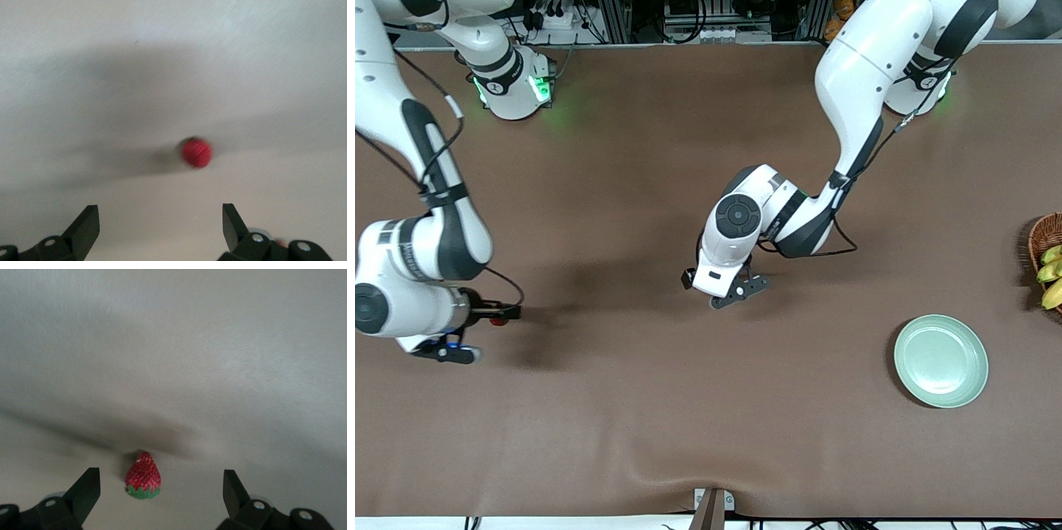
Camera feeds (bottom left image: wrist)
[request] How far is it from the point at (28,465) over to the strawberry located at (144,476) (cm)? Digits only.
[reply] 10
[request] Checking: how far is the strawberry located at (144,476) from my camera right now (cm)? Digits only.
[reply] 16
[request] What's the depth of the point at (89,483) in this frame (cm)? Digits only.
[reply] 13
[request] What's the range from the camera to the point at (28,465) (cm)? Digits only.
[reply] 18
